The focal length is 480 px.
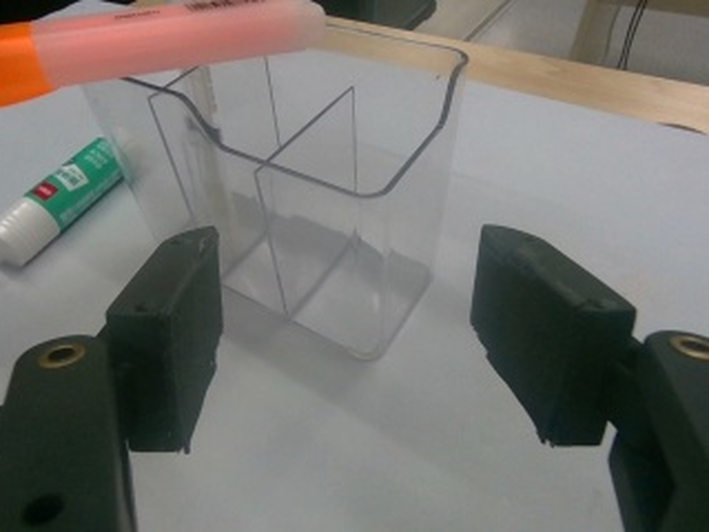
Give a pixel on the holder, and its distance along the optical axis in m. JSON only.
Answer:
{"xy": [333, 256], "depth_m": 0.156}

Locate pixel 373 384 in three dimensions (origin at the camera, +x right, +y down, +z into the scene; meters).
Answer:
(0.007, 0.046, 0.190)

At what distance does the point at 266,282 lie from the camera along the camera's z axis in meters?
0.195

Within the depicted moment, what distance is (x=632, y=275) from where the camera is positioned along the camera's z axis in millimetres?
224

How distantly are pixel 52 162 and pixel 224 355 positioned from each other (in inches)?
7.80

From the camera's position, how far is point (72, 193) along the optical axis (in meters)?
0.242

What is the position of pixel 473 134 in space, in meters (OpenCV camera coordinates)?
(0.072, -0.081, 0.301)

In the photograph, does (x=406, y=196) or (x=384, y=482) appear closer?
(x=406, y=196)

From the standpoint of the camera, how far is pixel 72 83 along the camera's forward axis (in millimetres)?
121

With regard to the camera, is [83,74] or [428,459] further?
[428,459]

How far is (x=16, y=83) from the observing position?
0.112 metres

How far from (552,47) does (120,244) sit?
6.736ft

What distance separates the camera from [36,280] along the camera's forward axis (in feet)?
0.745

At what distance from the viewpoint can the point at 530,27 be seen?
6.670 feet

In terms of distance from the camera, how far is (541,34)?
1986 mm

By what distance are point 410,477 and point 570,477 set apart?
0.173 feet

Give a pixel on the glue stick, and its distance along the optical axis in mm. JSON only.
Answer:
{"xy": [54, 200], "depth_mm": 236}

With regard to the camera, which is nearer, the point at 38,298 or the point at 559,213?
the point at 38,298

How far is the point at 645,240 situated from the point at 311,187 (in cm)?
18.1
